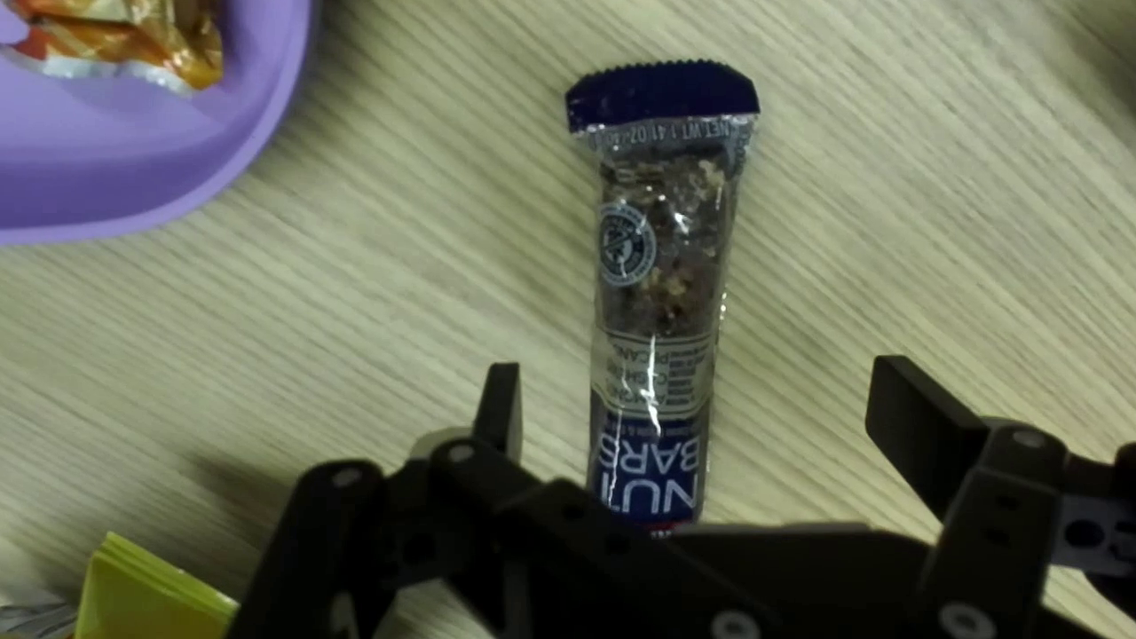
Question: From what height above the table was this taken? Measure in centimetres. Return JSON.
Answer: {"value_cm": 17.5}

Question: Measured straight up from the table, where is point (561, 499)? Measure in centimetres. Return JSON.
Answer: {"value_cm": 9.7}

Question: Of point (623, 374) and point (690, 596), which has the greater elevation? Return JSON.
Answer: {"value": "point (690, 596)"}

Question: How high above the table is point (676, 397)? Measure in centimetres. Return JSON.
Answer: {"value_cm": 2.2}

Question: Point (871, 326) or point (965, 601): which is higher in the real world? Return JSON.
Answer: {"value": "point (965, 601)"}

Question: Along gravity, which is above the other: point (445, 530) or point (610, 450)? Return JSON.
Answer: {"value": "point (445, 530)"}

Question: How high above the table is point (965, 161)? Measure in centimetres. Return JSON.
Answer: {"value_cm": 0.0}

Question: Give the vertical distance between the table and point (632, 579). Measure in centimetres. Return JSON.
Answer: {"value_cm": 11.4}

